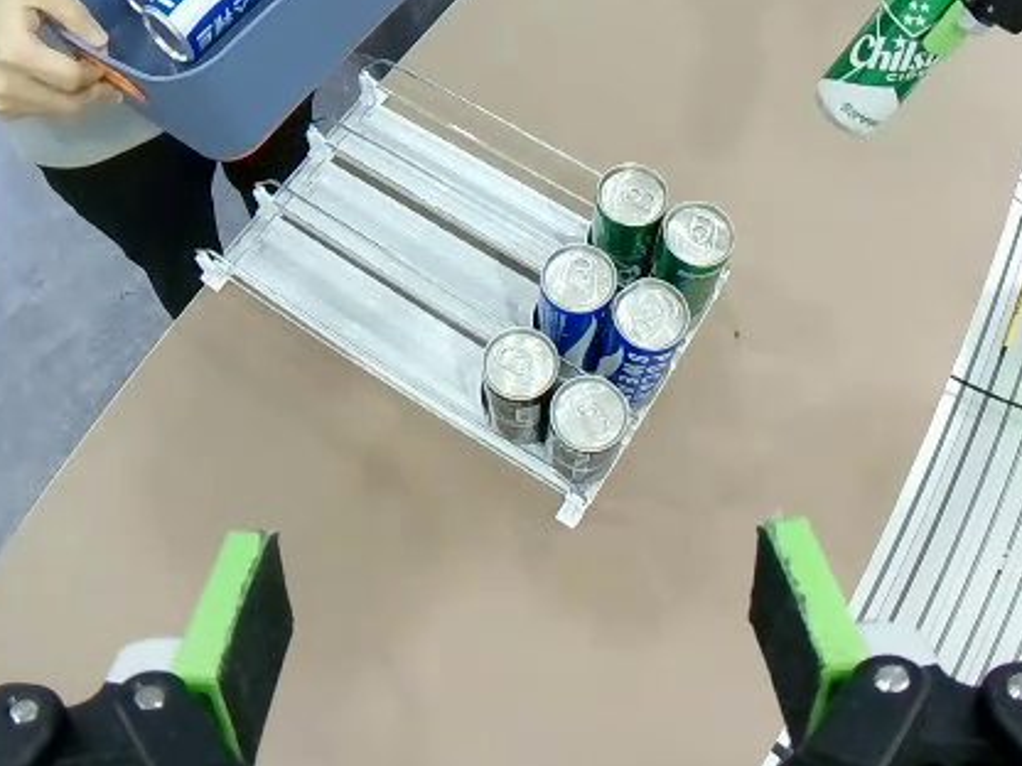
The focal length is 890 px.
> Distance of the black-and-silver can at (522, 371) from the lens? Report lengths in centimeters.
It's roughly 58.1 cm from the lens.
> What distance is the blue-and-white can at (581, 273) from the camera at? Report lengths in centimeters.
59.4 cm, roughly.
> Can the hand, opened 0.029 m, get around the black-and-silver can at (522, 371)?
No.
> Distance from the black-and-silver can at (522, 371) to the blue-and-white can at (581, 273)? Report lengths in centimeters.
About 7.7 cm apart.
